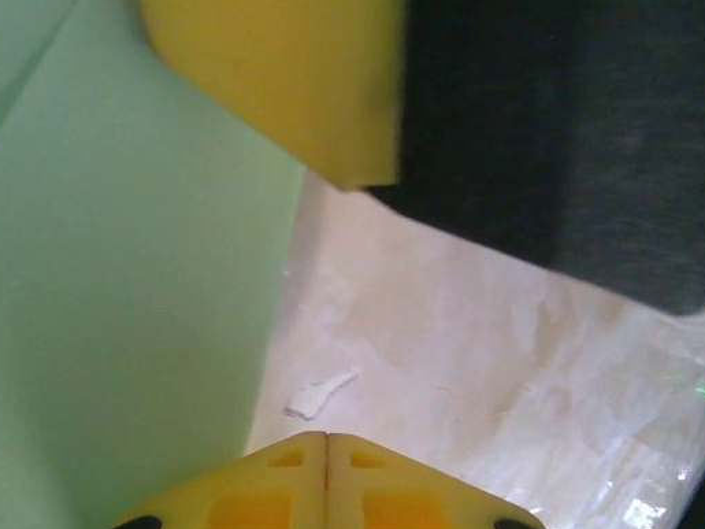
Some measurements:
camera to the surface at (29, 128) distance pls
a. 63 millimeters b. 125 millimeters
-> a. 63 millimeters
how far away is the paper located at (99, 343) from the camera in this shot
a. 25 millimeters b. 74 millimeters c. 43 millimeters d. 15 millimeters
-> b. 74 millimeters
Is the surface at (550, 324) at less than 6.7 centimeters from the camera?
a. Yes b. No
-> b. No
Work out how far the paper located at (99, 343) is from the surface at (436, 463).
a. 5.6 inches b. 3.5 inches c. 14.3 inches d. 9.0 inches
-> b. 3.5 inches
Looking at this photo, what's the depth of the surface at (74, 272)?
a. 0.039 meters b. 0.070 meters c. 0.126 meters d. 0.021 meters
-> b. 0.070 meters
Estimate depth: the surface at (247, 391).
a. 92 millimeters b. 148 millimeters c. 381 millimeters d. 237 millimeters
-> a. 92 millimeters
